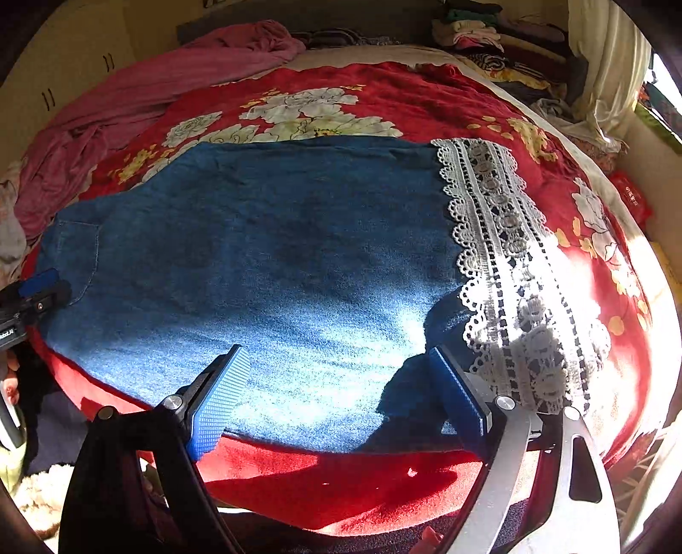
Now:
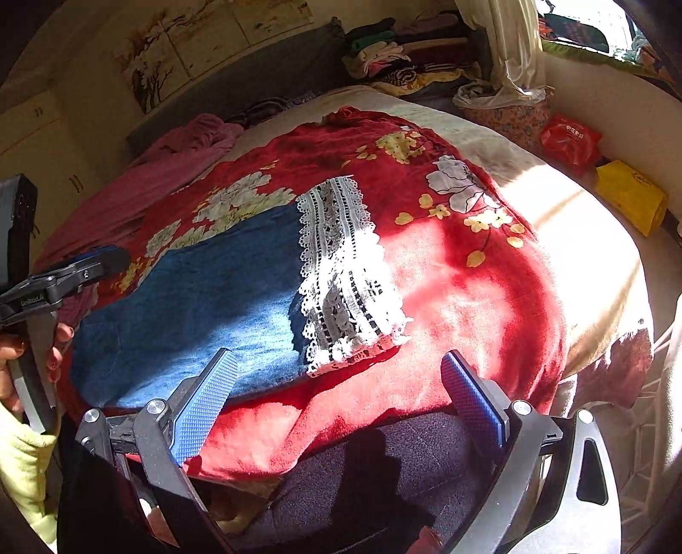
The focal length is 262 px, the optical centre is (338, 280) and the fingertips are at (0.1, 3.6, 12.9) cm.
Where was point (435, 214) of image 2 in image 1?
[588, 250]
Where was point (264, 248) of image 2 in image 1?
[381, 189]
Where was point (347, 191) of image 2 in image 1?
[509, 169]
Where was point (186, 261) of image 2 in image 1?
[228, 164]
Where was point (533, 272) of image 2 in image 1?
[649, 364]
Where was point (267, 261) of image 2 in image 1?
[388, 214]
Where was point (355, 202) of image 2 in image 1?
[519, 189]
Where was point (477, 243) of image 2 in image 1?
[619, 307]
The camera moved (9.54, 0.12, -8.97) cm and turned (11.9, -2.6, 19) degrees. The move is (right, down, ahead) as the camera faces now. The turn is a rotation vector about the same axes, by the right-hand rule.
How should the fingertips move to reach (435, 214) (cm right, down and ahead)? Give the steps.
In image 1: (588, 250)
Lens distortion: too large to triangulate
Estimated depth ~ 21.6 cm
Right of the camera ~ 8.6 cm
Down from the camera ~ -5.8 cm
Offset = (right, down, depth) - fingertips = (8.6, -5.8, 21.6) - (0.1, 3.6, 12.9) = (8.5, -9.4, 8.7) cm
Would the fingertips close on that exact spot? no
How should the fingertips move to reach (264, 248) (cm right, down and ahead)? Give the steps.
In image 1: (381, 189)
Lens distortion: small
Corrected for the turn = (381, 189) rotated by (-11.9, 2.6, -19) degrees = (369, 235)
Shift in x = 369 - 264 = 105 px
Pixels from centre = 369 - 338 = 31 px
Depth = (focal length * move right - pixels from centre * move ahead) / shift = (262 * 9.54 - 31 * (-8.97)) / 105 = (2499.48 - (-278.07)) / 105 = 2777.55 / 105 = 26.5 cm
Right of the camera ~ -7.7 cm
Down from the camera ~ -3.3 cm
Offset = (right, down, depth) - fingertips = (-7.7, -3.3, 26.5) - (0.1, 3.6, 12.9) = (-7.8, -6.9, 13.6) cm
Would the fingertips close on that exact spot? no
